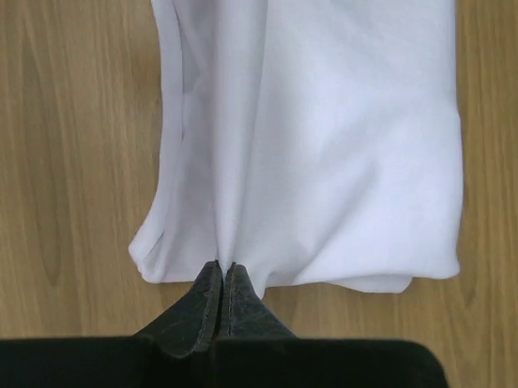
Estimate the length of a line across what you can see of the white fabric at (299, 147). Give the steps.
Real size: about 17.3 cm
Edges: (160, 147), (460, 147)
Apparent size = 460 - 160 = 300 px
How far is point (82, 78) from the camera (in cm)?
22.9
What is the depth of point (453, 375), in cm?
26.6
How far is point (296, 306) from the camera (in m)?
0.251
